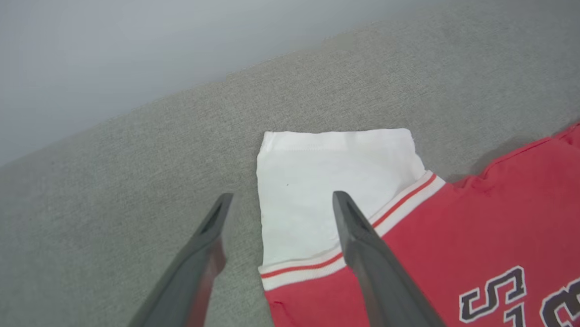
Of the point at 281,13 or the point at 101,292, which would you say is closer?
the point at 101,292

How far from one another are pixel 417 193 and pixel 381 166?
42 mm

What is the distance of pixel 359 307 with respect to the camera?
7.96 inches

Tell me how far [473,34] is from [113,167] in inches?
18.70

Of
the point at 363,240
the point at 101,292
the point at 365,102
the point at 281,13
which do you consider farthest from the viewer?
the point at 281,13

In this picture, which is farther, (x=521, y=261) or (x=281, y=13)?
(x=281, y=13)

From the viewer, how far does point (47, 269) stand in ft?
0.681

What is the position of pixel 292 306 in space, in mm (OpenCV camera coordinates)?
(2, 117, 201)

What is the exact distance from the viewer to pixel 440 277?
8.25 inches

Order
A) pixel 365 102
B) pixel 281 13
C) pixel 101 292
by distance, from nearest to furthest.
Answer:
pixel 101 292, pixel 365 102, pixel 281 13

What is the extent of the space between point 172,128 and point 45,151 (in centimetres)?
14.1

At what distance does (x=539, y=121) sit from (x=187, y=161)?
1.313ft

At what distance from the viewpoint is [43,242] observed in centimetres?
21.6

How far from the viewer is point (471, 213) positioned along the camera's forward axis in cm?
22.8

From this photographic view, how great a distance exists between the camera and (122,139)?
253 millimetres

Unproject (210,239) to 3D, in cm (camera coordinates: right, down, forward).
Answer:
(-2.6, 2.5, 7.9)

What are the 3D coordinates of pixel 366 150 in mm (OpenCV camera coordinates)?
(76, -13, 244)

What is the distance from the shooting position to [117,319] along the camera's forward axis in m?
0.196

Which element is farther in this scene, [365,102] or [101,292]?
[365,102]

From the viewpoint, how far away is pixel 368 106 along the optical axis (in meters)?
0.270

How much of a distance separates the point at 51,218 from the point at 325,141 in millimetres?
277

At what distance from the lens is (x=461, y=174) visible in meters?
0.245

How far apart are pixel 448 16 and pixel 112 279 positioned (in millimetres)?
459
